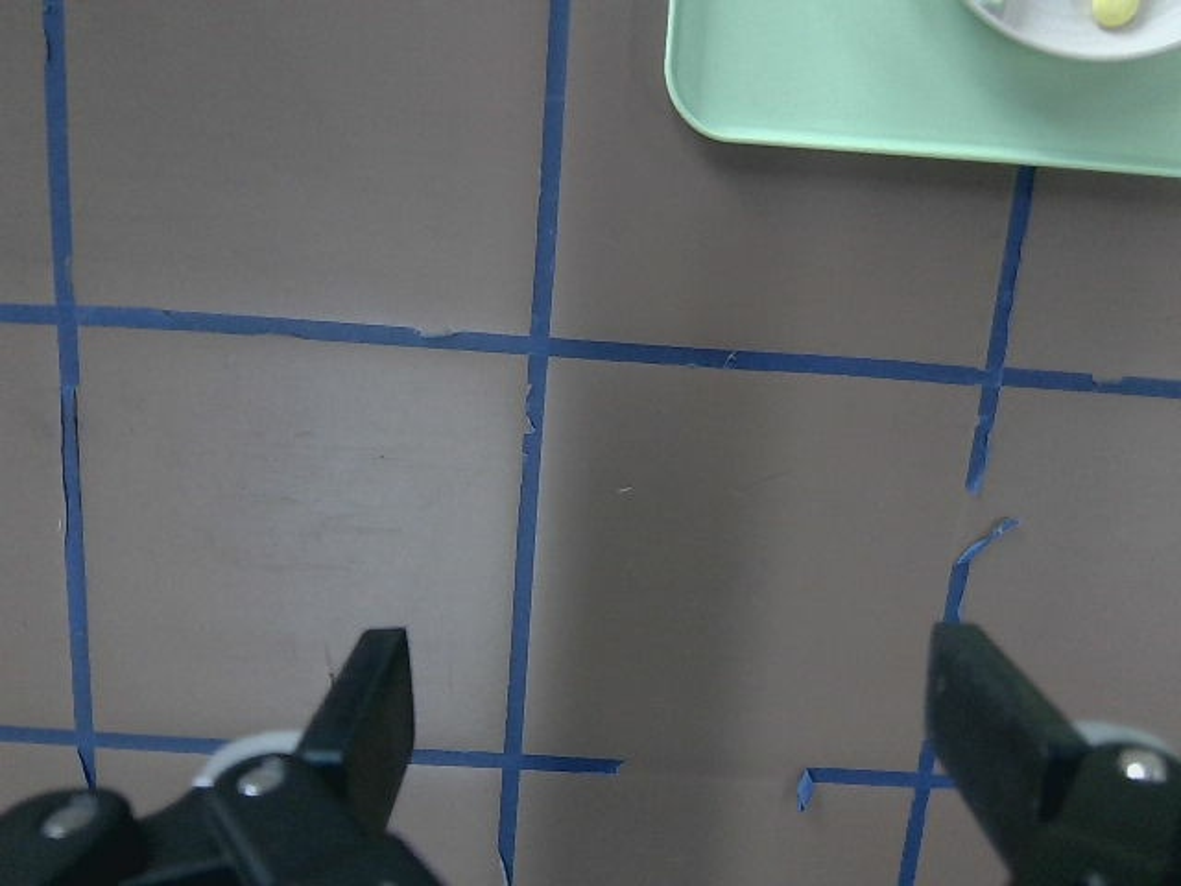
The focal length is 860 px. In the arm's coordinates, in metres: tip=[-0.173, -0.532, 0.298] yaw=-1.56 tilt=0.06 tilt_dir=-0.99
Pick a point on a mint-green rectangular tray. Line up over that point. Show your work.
Mint-green rectangular tray: pixel (916, 78)
Where the gripper would land: (611, 416)
Offset right in the image ≈ 0.153 m
Offset up in the image ≈ 0.166 m
Image right, in the arm's axes = (cos(yaw), sin(yaw)) = (cos(-1.56), sin(-1.56)) = (0.011, -1.000)
Image up, in the arm's axes = (-sin(yaw), cos(yaw)) = (1.000, 0.011)
Move = offset right · image right + offset up · image up = 0.153 · (0.011, -1.000) + 0.166 · (1.000, 0.011) = (0.168, -0.151) m
Goal = tip + move = (-0.173, -0.532) + (0.168, -0.151) = (-0.005, -0.683) m
Distance to move = √(0.168² + (-0.151)²) = 0.226 m
Lined up already (within 0.02 m)? 0.226 ≥ 0.02, so no
